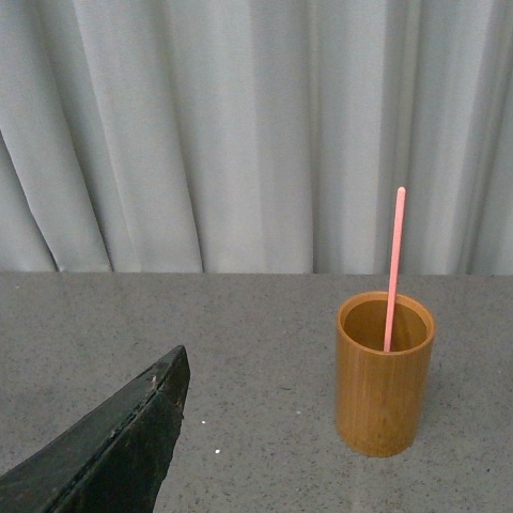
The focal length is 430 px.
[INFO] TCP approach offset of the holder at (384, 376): 16.8 cm
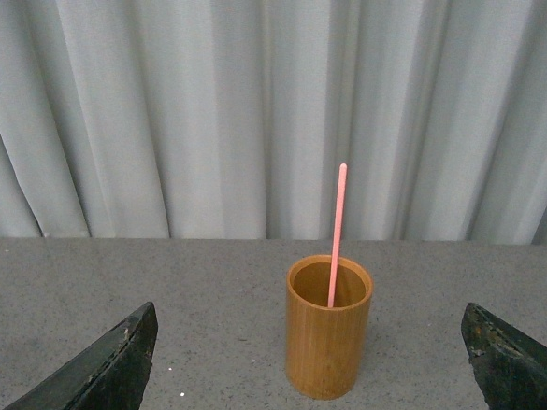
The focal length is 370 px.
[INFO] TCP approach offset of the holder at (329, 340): 16.8 cm
